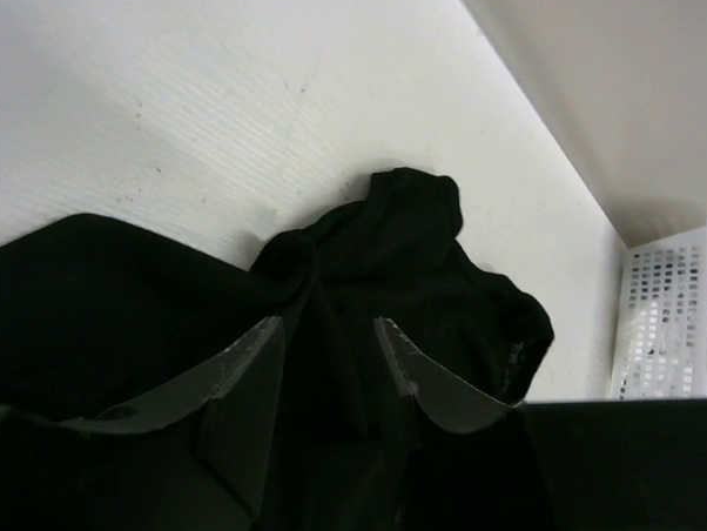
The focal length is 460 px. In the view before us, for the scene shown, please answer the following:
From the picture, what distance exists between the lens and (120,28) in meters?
0.188

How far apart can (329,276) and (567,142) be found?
398 millimetres

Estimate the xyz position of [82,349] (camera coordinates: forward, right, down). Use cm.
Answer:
(16.9, -10.3, 3.2)

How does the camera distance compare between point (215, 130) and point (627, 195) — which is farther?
point (627, 195)

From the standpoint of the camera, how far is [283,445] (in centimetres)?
22.4

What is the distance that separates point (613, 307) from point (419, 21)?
48.0cm

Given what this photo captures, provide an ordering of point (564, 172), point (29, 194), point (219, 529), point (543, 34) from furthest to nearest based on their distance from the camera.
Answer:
point (564, 172) → point (543, 34) → point (29, 194) → point (219, 529)

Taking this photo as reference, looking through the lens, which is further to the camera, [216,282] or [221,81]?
[221,81]

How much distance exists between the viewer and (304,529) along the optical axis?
21.8 centimetres

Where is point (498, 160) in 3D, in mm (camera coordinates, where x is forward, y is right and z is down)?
(412, 129, -93)

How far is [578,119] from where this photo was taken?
50.3 centimetres

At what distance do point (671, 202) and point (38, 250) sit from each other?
68.9 centimetres

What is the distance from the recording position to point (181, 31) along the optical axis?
207 millimetres

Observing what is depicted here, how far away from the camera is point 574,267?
20.99 inches

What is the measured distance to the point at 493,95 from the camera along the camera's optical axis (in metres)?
0.409

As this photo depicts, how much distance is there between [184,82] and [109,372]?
13.1 centimetres

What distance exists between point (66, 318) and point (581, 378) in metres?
0.542

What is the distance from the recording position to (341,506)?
0.227m

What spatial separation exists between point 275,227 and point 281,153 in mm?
40

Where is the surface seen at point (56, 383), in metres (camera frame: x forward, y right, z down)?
(0.163, -0.109, 0.043)

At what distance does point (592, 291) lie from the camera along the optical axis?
572 millimetres

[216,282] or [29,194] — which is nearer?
[29,194]

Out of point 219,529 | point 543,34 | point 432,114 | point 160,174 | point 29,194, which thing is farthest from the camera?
point 543,34
